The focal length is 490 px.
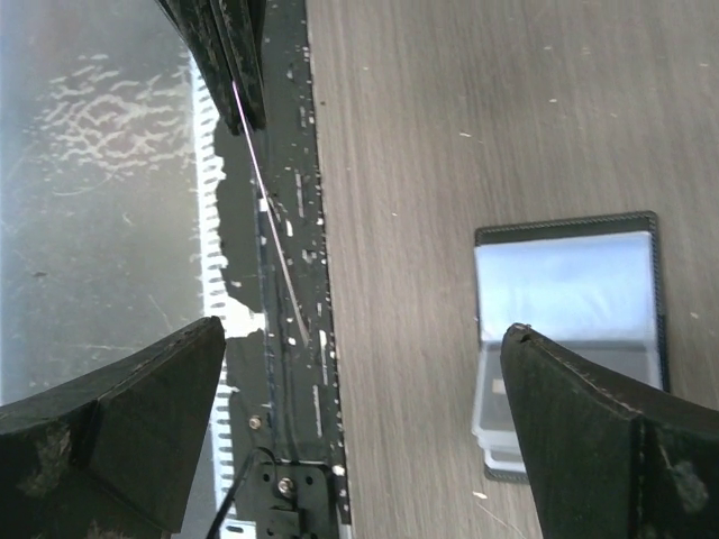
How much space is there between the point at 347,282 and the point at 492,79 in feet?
0.561

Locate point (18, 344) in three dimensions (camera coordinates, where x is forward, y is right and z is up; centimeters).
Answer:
(55.9, -39.0, -8.6)

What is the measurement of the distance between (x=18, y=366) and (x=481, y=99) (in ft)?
1.872

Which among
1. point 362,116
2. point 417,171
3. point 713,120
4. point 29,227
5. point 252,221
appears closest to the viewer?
point 713,120

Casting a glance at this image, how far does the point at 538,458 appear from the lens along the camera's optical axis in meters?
0.117

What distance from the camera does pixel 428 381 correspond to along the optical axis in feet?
1.065

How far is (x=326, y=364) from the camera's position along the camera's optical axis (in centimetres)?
36.4

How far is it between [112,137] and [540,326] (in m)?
0.452

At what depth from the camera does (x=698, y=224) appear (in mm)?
257

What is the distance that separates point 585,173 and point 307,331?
0.729 ft

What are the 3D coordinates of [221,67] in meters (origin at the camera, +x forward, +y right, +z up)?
(0.142, -0.040, 0.059)

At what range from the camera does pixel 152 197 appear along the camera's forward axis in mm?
465

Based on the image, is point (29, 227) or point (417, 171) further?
point (29, 227)

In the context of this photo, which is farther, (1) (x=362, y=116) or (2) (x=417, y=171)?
(1) (x=362, y=116)

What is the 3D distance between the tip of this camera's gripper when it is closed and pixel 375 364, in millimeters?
202

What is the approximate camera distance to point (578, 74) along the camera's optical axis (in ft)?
0.960

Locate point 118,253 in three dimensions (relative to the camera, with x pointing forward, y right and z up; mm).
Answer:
(484, -238, 16)

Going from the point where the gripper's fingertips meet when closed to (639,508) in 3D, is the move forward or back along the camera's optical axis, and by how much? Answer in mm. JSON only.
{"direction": "back", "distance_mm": 76}

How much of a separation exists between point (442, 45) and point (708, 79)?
0.532ft

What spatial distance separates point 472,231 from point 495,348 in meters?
0.078

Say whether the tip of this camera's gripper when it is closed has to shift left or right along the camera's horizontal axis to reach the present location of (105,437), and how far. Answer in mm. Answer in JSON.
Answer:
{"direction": "left", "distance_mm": 44}

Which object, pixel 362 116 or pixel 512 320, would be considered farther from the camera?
pixel 362 116

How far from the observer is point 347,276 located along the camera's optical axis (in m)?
0.361

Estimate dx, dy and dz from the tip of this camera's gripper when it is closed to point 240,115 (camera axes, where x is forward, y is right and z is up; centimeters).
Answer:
(0.2, -3.7, 6.8)

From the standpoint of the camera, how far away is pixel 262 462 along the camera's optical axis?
378 millimetres

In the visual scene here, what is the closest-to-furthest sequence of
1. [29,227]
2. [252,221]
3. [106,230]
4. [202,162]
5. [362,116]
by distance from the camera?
[362,116], [252,221], [202,162], [106,230], [29,227]

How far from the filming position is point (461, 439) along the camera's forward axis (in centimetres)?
31.1
